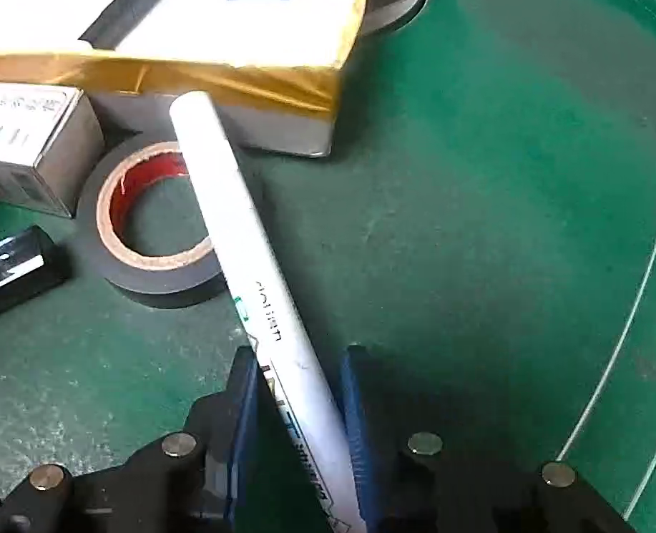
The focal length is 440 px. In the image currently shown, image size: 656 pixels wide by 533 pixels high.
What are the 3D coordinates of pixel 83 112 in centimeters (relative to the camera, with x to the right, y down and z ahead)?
(-8.1, -5.0, 12.3)

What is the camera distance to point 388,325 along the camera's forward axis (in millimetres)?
136

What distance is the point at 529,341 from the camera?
0.139 metres

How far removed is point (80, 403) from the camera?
116 millimetres

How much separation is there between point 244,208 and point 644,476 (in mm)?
175

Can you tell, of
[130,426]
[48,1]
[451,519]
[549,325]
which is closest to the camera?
[451,519]

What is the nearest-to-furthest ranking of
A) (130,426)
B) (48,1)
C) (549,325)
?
(130,426) → (549,325) → (48,1)

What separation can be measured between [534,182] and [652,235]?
0.227 ft

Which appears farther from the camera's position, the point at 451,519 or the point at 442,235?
the point at 442,235

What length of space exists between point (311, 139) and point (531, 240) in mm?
89

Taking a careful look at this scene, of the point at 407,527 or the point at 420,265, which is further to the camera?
the point at 420,265

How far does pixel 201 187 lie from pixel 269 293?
1.40 inches

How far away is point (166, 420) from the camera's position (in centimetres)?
11.8

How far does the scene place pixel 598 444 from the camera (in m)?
0.127

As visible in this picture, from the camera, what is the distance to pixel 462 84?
0.593 feet

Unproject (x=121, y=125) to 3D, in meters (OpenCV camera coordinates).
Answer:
(-0.073, -0.050, 0.138)

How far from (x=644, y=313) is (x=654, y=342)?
0.013 m

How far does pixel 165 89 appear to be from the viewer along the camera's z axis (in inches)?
4.68

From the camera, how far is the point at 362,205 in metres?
0.151

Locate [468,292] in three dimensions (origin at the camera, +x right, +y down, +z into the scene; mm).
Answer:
(48, 9, 143)

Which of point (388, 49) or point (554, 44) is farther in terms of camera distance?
point (554, 44)

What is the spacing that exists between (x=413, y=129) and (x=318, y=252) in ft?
0.219

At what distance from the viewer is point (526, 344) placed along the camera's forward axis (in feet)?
0.454
